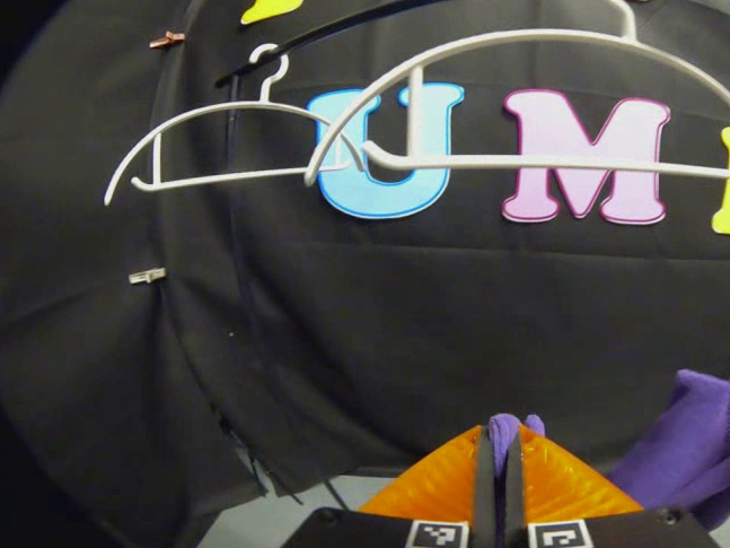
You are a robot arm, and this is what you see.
How far away does the point at (436, 162) sit from the point where this was shot?
(A) 17.9 centimetres (B) 29.0 centimetres (C) 76.1 centimetres (D) 47.0 centimetres
Answer:
A
Roughly how much farther back than the point at (571, 153) is the point at (350, 399)?
(A) 62.3 centimetres (B) 36.6 centimetres
Answer:
B
is the point at (474, 305) closer than 49 centimetres to the camera
(A) Yes (B) No
Answer:
B
What depth would a depth sensor at the camera report for the point at (692, 157)?
(A) 25.1 centimetres (B) 46.6 centimetres
Answer:
B
Measure the point at (436, 162) to the point at (571, 153), straight line.
(A) 33.4 centimetres (B) 54.3 centimetres (C) 88.3 centimetres
Answer:
B
Tell me the distance between the camera and the point at (261, 432).
(A) 164.1 centimetres (B) 104.1 centimetres
Answer:
B
